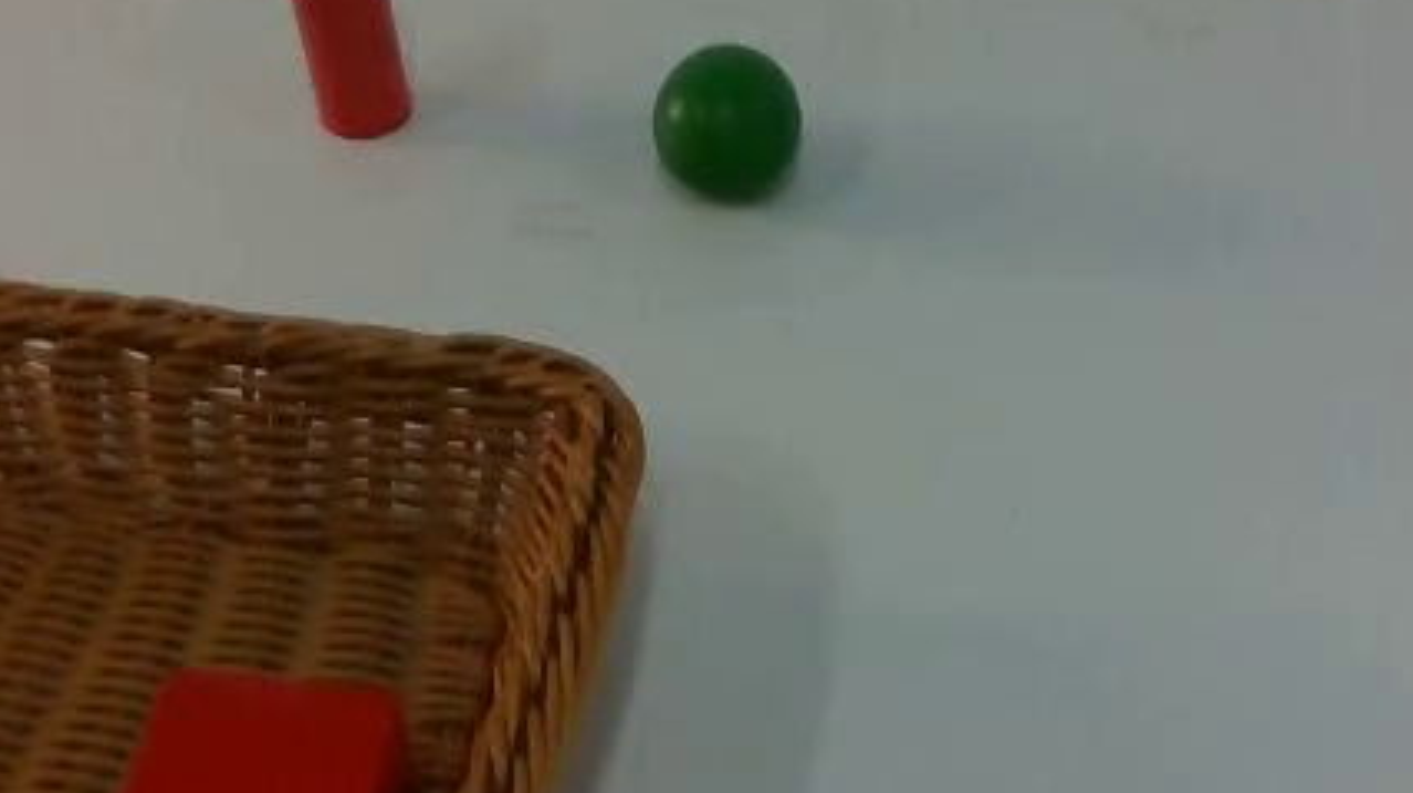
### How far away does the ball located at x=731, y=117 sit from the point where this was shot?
0.58 metres

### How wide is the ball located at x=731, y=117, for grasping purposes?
0.04 metres

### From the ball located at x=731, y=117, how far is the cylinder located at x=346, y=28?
0.12 metres

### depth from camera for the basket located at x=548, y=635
0.43 metres

